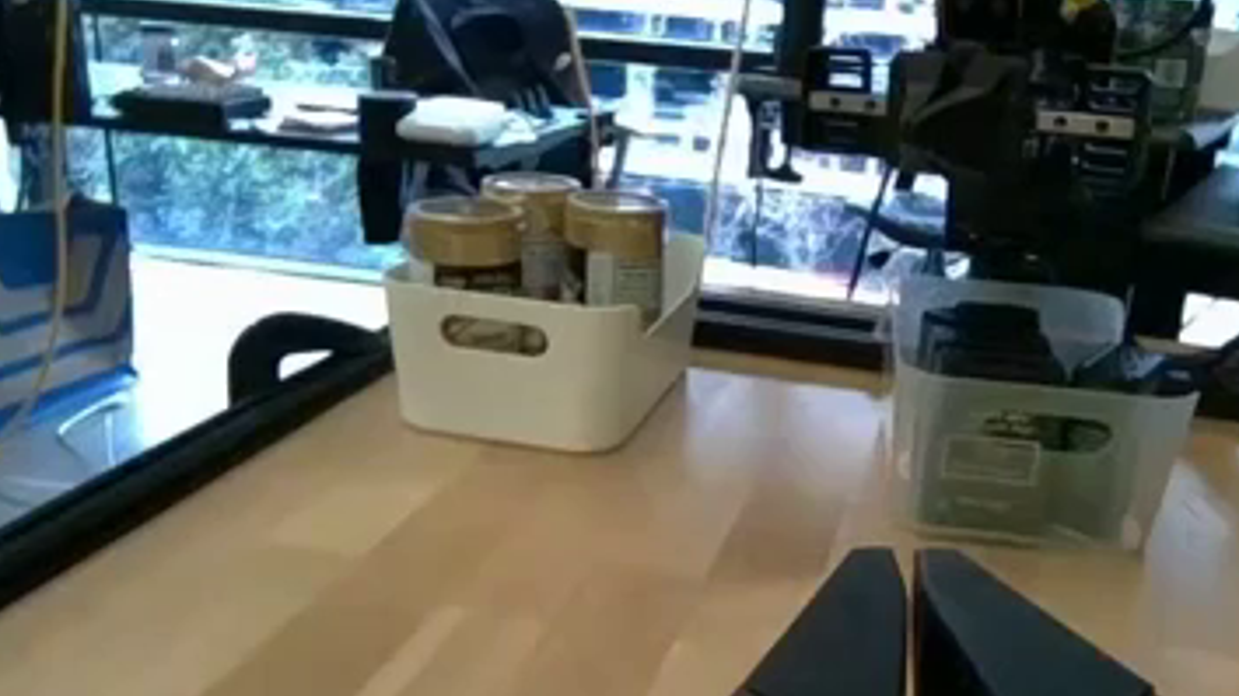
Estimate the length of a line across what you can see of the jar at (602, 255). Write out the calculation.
Physical size ≈ 5.6 cm
Opposite edges: (563, 253), (661, 259)
Size in the image = √((661 − 563)² + (259 − 253)²) = 98 px
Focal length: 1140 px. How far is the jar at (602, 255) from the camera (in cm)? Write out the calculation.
Distance = focal length × physical size / size in the image = 1140 × 5.6 / 98 = 65.1 cm
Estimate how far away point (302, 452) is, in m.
0.562
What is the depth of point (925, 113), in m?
0.521
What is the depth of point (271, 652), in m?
0.404
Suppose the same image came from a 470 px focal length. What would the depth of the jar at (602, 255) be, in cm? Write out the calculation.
Distance = focal length × physical size / size in the image = 470 × 5.6 / 98 = 26.9 cm
